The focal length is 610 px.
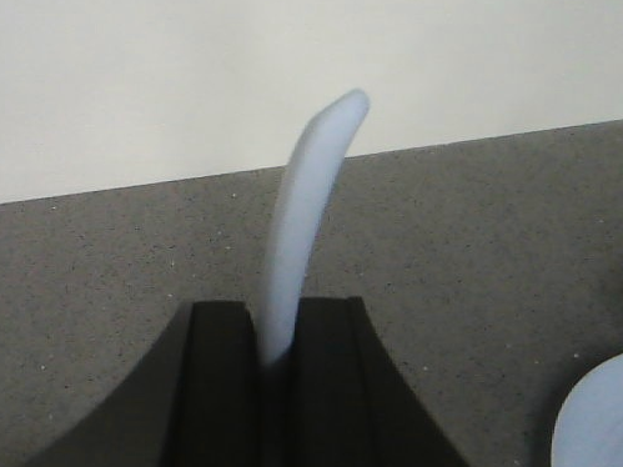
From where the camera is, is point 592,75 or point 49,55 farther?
point 592,75

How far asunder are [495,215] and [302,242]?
53.0 cm

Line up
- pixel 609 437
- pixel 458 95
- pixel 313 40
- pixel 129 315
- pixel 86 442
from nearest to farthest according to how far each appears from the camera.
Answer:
pixel 86 442 → pixel 609 437 → pixel 129 315 → pixel 313 40 → pixel 458 95

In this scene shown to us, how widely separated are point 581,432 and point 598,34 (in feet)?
1.312

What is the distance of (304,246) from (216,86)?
51.2 cm

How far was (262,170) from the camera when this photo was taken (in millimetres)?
661

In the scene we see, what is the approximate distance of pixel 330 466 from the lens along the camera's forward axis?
0.075 m

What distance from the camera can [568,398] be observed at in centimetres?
42.8

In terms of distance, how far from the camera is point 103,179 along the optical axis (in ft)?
2.088

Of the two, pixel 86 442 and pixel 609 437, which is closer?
pixel 86 442

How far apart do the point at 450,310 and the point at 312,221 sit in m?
0.440

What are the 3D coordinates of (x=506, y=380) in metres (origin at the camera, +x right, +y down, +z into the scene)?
(0.141, 0.106, 0.476)

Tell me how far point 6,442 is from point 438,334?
331 mm

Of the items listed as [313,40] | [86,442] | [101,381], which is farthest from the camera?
[313,40]

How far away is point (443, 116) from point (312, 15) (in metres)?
0.191

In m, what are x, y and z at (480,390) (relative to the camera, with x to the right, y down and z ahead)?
(0.121, 0.112, 0.470)

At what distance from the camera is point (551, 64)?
64.2 centimetres

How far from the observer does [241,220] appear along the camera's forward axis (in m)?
0.606

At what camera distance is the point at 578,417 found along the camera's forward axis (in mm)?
425

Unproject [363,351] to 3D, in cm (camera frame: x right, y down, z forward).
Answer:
(0.8, 1.8, 9.7)

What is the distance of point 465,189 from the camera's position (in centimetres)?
63.0

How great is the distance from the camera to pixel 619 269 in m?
0.555

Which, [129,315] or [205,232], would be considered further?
[205,232]
